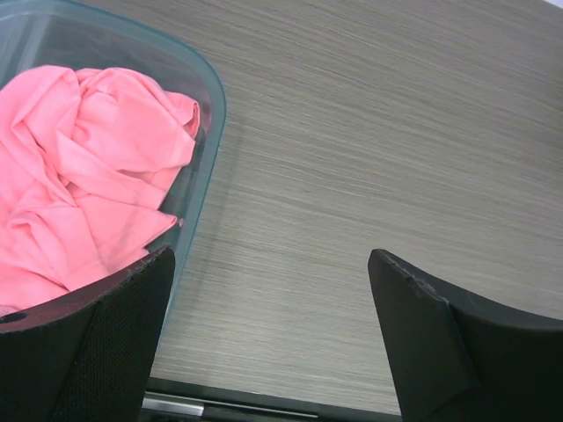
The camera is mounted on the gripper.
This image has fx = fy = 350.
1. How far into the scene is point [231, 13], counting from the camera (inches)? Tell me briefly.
Seen from the camera, point [231, 13] lies at a depth of 17.9 in.
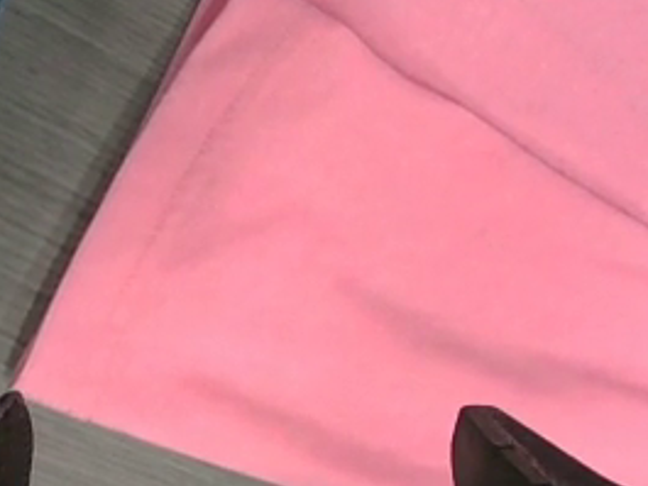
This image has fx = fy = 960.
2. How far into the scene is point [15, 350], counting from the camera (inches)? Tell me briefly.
Seen from the camera, point [15, 350] lies at a depth of 10.2 in.
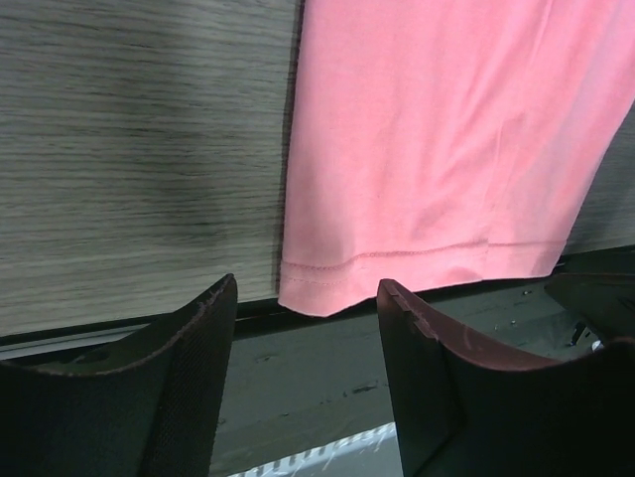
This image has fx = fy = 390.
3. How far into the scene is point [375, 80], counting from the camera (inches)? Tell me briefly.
Seen from the camera, point [375, 80] lies at a depth of 5.7 in.
